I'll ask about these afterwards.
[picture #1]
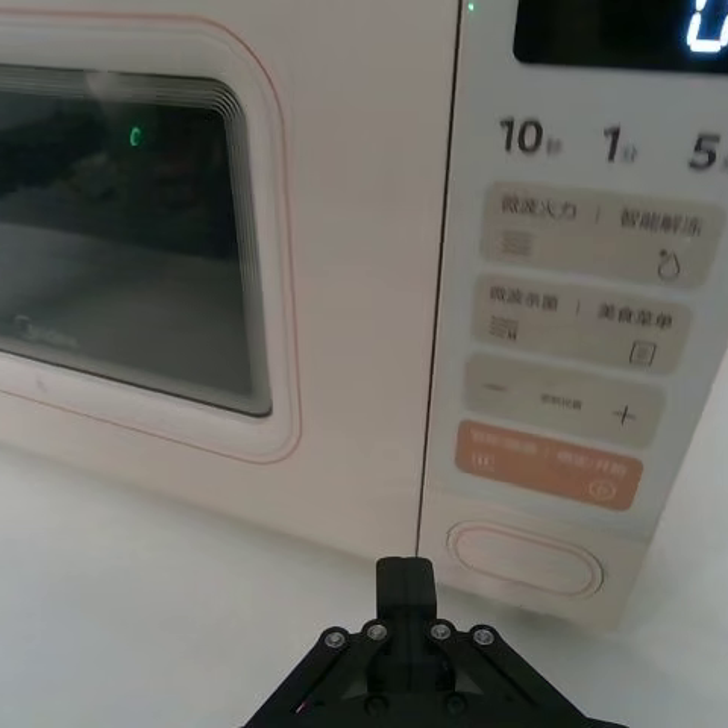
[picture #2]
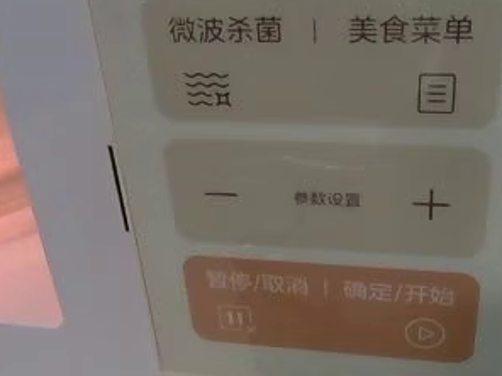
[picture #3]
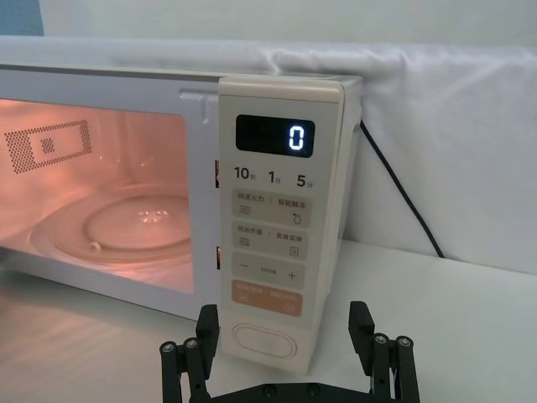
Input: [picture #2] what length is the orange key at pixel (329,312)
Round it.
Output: About 6 cm.
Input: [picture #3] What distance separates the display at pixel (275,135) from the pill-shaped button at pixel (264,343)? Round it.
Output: About 18 cm.
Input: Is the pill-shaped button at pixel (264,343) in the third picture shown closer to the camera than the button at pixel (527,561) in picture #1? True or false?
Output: False.
